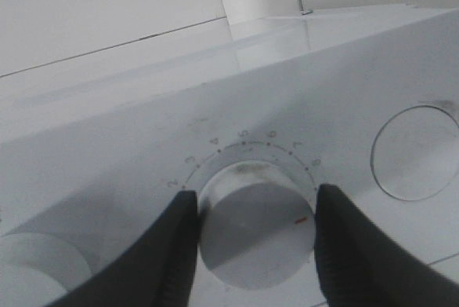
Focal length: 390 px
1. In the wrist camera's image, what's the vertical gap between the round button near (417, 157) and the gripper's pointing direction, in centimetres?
up: 0.9 centimeters
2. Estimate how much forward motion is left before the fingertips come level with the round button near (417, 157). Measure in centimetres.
2.4 centimeters
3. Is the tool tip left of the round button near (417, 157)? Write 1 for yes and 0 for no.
1
